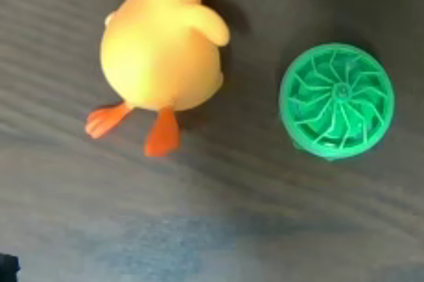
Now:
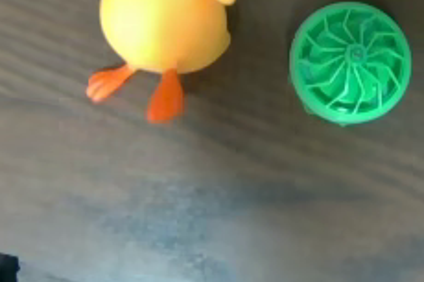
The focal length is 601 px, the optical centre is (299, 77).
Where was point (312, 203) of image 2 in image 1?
[301, 235]
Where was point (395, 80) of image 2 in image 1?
[379, 116]
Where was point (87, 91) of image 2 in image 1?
[86, 128]
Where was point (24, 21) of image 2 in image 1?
[27, 61]
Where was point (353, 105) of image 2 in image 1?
[339, 141]
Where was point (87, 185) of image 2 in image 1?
[84, 219]
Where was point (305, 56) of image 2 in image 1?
[294, 94]
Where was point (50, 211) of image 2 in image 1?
[48, 244]
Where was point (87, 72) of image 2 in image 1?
[86, 110]
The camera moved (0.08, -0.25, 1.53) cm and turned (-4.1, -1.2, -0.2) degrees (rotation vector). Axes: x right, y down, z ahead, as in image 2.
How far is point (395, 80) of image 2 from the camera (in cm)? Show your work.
In image 1: (379, 116)
Lens distortion: small
Without the rotation = (379, 116) rotated by (4.1, 1.2, 0.2) degrees = (392, 73)
Shift in y = 73 − 80 = -7 px, too small to triangulate
Depth by eye ≈ 25.1 cm
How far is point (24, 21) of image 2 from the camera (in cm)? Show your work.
In image 1: (27, 61)
Lens distortion: small
Without the rotation = (27, 61) rotated by (4.1, 1.2, 0.2) degrees = (41, 17)
Shift in x = 41 − 24 = 17 px
Pixels from centre = 41 − 299 = -258 px
Depth = (focal length × move right − pixels from centre × move ahead) ÷ shift = (601 × 0.08 − (-258) × 1.53) ÷ 17 = (48.08 − (-394.74)) ÷ 17 = 442.82 ÷ 17 = 26.0 cm
